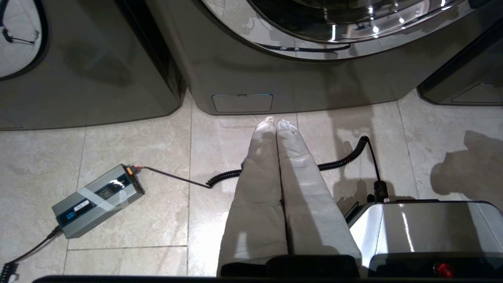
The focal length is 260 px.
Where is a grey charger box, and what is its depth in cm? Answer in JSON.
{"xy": [96, 201], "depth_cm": 68.5}
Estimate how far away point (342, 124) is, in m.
0.798
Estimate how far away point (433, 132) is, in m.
0.789
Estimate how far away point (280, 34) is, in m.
0.432
